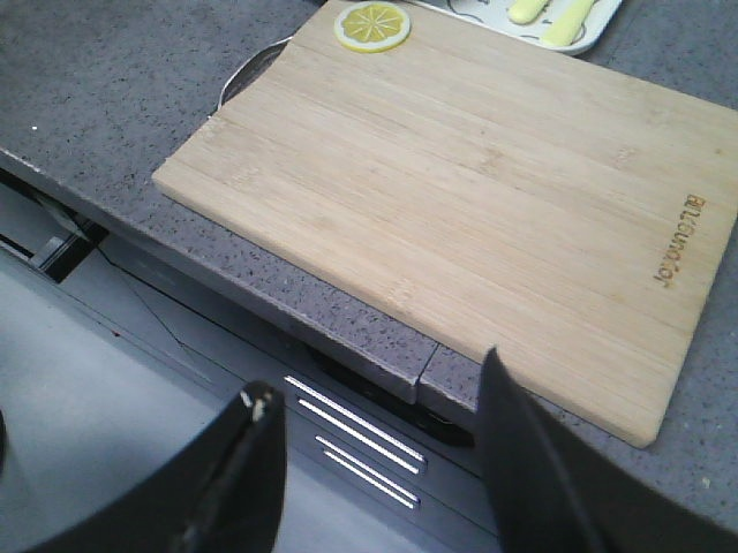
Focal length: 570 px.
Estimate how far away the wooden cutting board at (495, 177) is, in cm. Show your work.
Real size ≈ 32.1 cm
Edge pixels: (276, 61), (709, 291)
Size in the image = √((709 − 276)² + (291 − 61)²) = 490 px
Distance from the camera = focal length × real size ÷ size in the image = 570 × 32.1 ÷ 490 = 37.3 cm
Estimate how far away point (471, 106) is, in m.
0.39
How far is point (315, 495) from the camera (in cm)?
106.6
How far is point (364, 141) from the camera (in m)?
0.38
